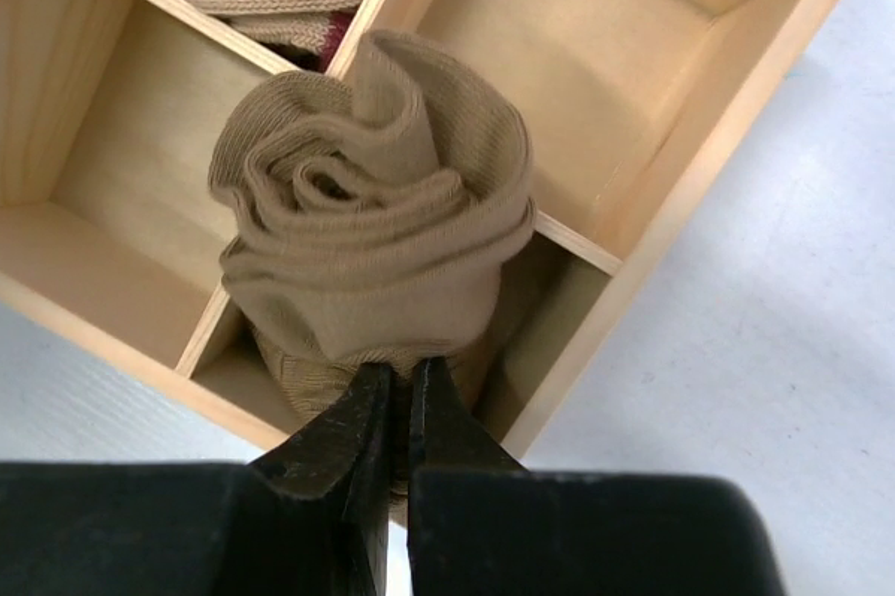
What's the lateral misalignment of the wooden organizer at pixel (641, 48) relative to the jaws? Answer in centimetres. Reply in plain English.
Measured sideways from the fingers, the position of the wooden organizer at pixel (641, 48) is 6.4 cm right.
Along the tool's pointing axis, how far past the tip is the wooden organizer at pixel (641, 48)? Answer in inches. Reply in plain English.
Looking down the gripper's axis, the fingertips are behind the wooden organizer at pixel (641, 48) by 3.0 in.
